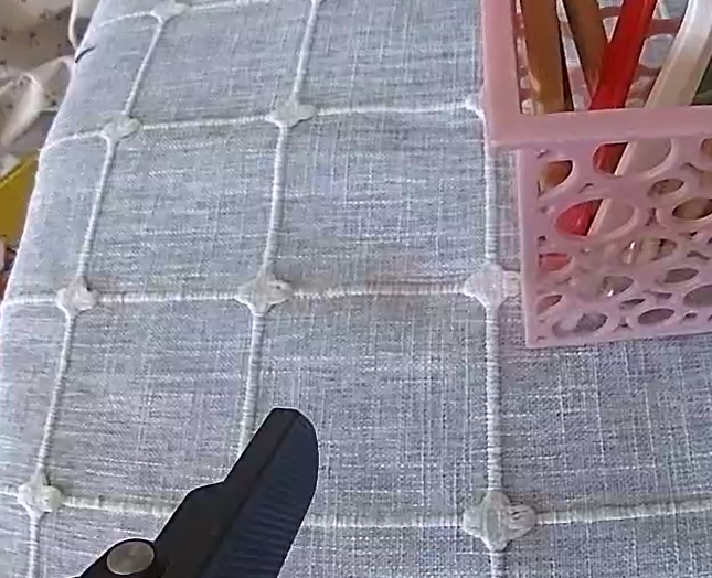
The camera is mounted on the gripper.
1. Distance of point x=188, y=205 from the lens?
a) 9.3 in
b) 6.0 in
a)
2. What distance is point x=683, y=500 from the camera at?
a) 3.0 in
b) 6.2 in
b)
3. How far apart are point x=449, y=515 and point x=252, y=85 in real space, point to point?
a) 31.4 in
b) 6.9 in
c) 14.7 in
b)
4. Depth to point x=128, y=566, please.
a) 3.2 in
b) 0.7 in
c) 1.5 in
d) 0.3 in
a)
5. What's the range from the camera to point x=252, y=85?
a) 10.1 in
b) 5.3 in
a)
